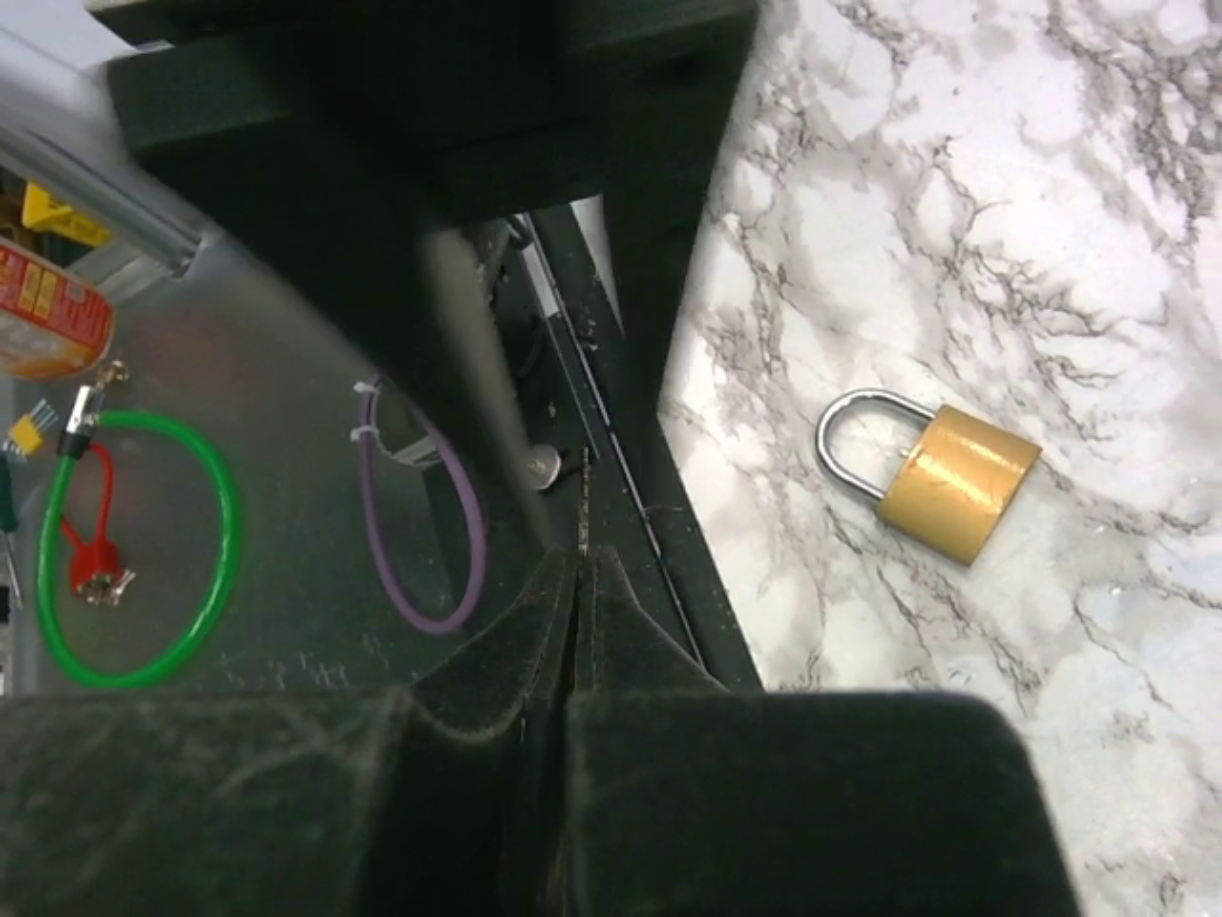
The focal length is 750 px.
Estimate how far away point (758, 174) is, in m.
0.471
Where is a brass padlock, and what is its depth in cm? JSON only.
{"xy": [961, 476], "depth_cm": 35.5}
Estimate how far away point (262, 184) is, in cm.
9.0
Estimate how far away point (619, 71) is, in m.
0.092
